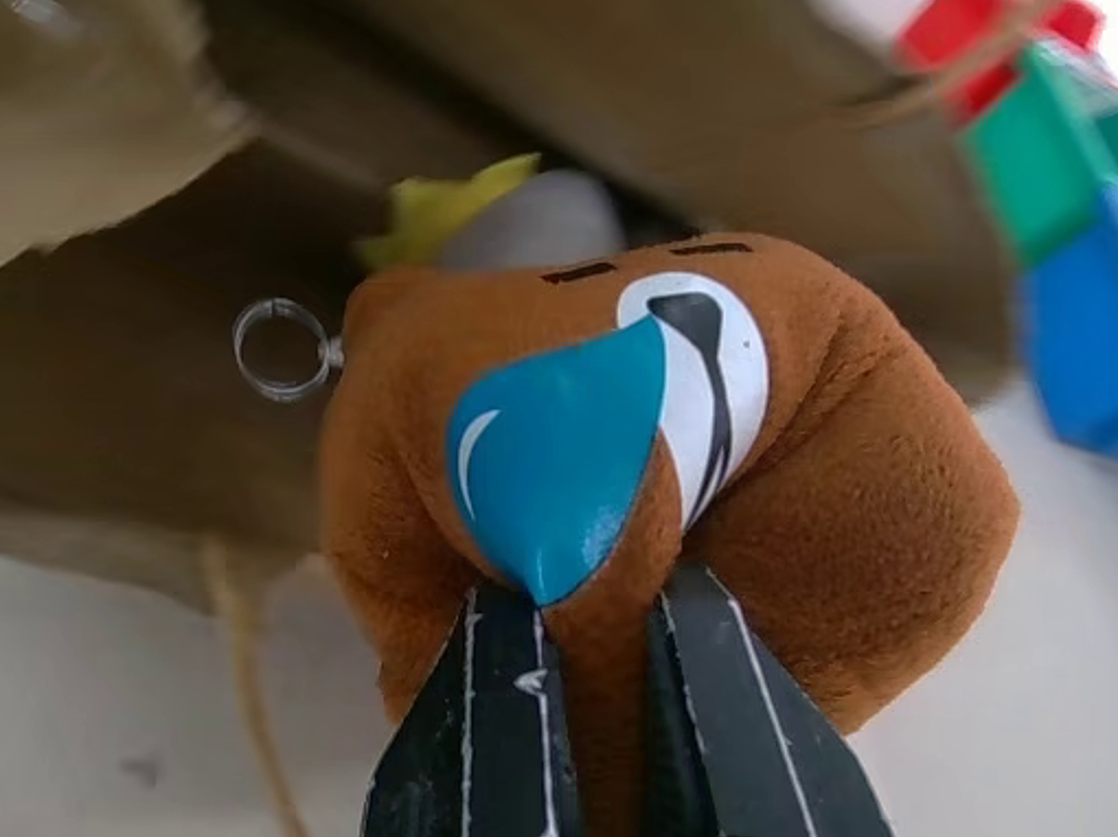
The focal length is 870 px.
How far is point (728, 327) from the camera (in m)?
0.094
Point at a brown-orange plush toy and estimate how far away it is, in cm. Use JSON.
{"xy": [557, 432], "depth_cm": 8.3}
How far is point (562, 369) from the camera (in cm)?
8.6
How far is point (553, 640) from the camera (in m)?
0.076
